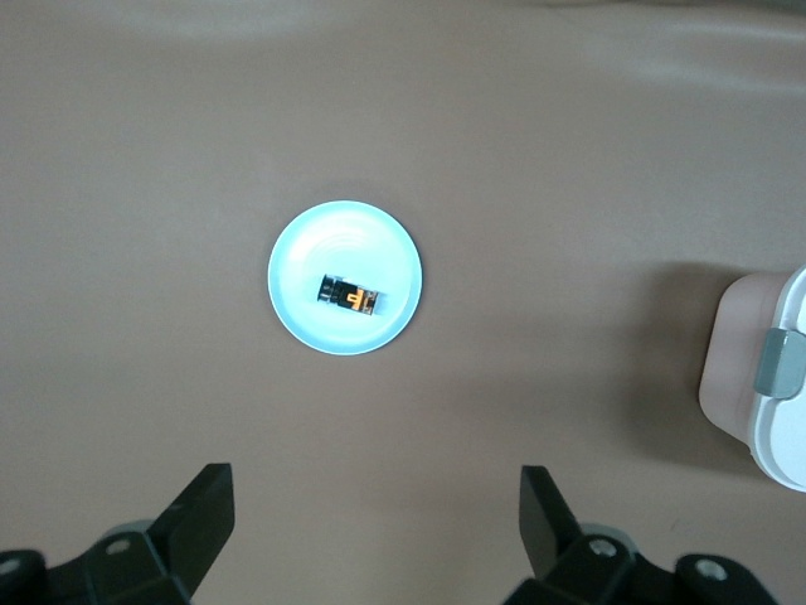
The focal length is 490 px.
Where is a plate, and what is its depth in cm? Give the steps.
Pixel: (350, 242)
Endpoints: (267, 277), (421, 277)
Size in the image = 421 − 267 = 154 px
Actual size ≈ 18.6 cm
Depth = focal length × actual size ÷ size in the image = 490 × 18.6 ÷ 154 = 59.2 cm
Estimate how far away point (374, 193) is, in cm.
59.9
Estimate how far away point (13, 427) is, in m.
0.620
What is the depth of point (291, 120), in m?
0.591
